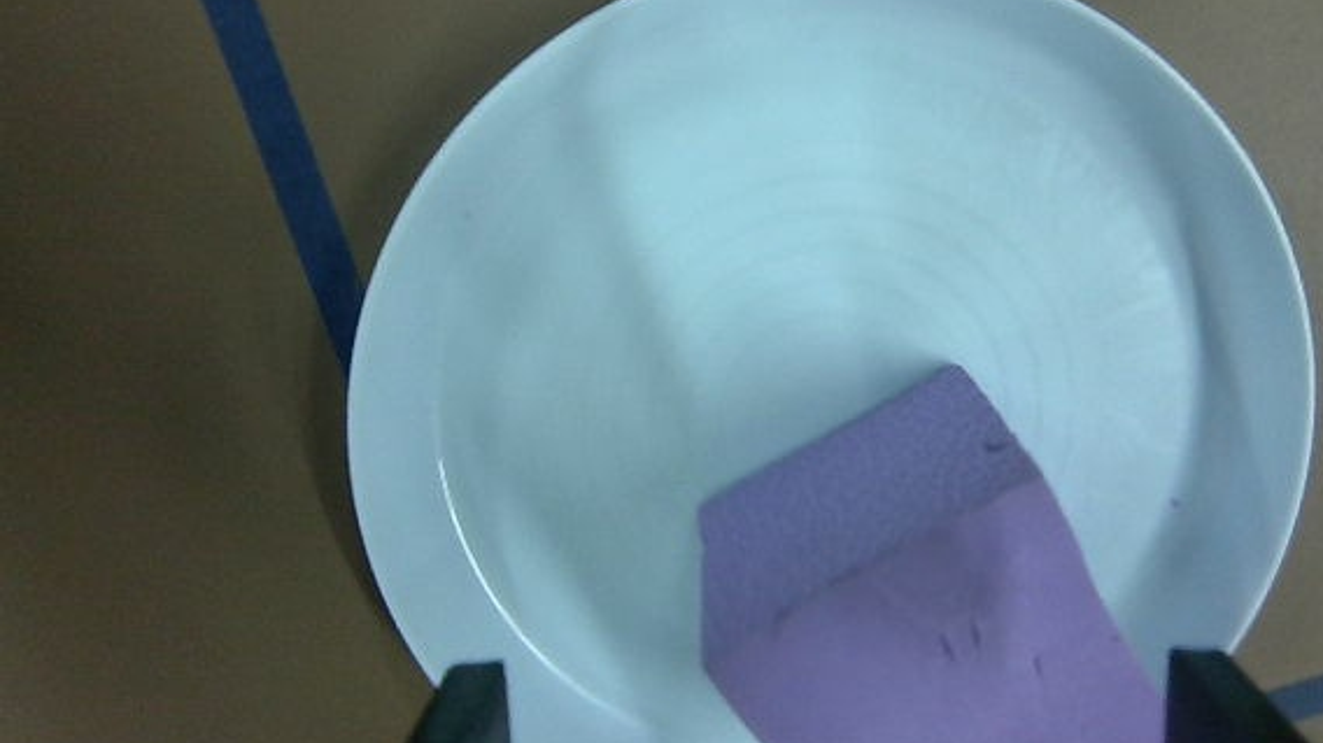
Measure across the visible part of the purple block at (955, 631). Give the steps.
Actual size ≈ 6.0 cm
Opposite edges: (758, 740), (1085, 560)
Size in pixels = √((1085 − 758)² + (740 − 560)²) = 373 px
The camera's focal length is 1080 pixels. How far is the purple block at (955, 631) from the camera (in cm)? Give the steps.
Depth = focal length × actual size / size in pixels = 1080 × 6.0 / 373 = 17.4 cm
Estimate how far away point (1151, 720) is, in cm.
17.4
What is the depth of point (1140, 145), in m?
0.214
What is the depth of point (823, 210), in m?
0.216
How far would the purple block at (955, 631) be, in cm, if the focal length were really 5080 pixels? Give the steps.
Depth = focal length × actual size / size in pixels = 5080 × 6.0 / 373 = 81.7 cm
